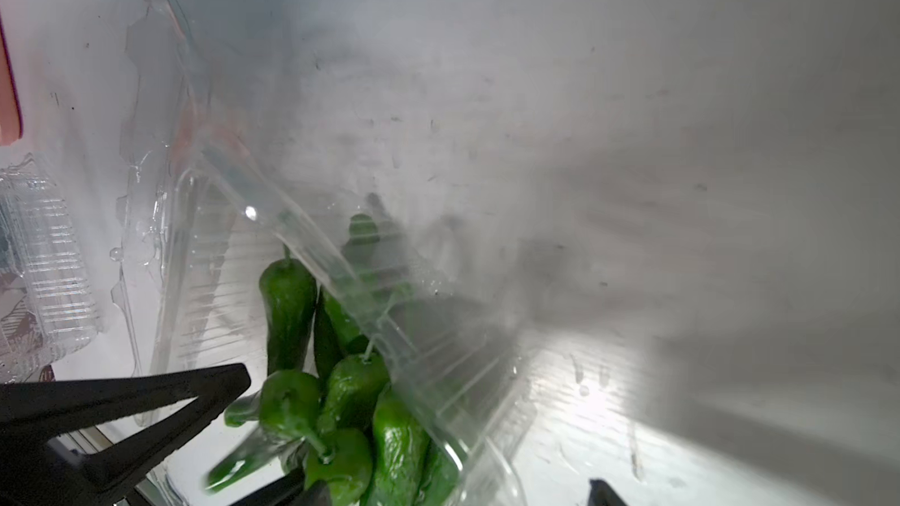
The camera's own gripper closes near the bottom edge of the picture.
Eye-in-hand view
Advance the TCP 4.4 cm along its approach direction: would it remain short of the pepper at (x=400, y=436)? Nope
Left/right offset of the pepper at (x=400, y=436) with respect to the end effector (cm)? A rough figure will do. Left 2 cm
